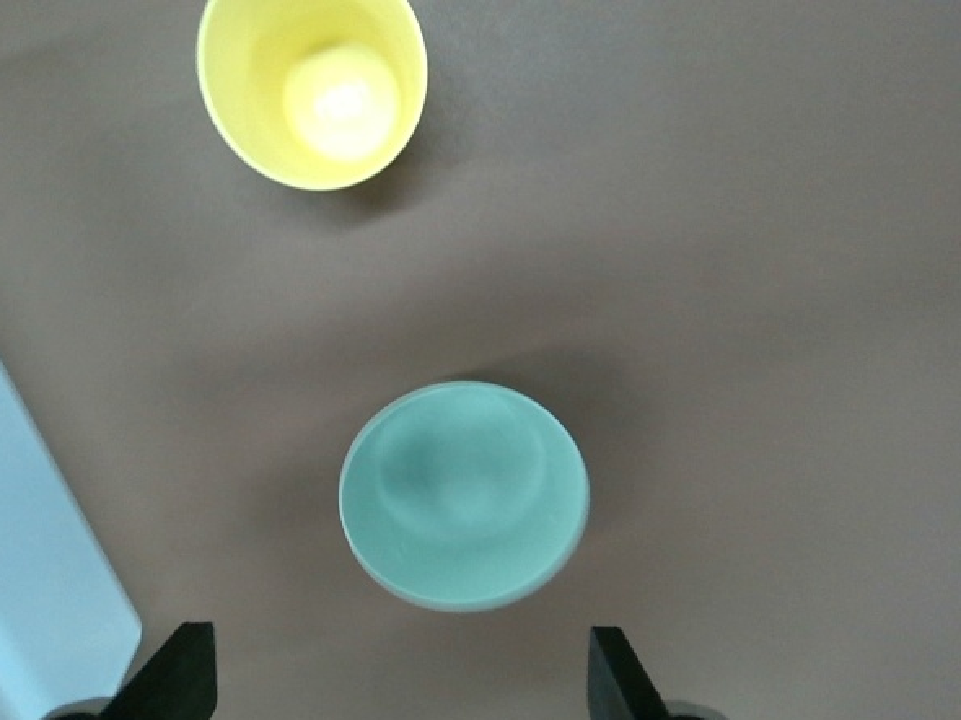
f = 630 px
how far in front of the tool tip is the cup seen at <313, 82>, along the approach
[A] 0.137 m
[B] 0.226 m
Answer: A
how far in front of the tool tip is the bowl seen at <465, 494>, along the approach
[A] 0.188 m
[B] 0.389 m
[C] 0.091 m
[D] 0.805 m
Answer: A
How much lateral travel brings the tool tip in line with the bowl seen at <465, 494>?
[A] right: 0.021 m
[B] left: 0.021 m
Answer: A
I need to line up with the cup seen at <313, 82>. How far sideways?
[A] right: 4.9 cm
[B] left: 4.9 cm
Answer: B
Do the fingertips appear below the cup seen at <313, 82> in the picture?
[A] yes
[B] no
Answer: A
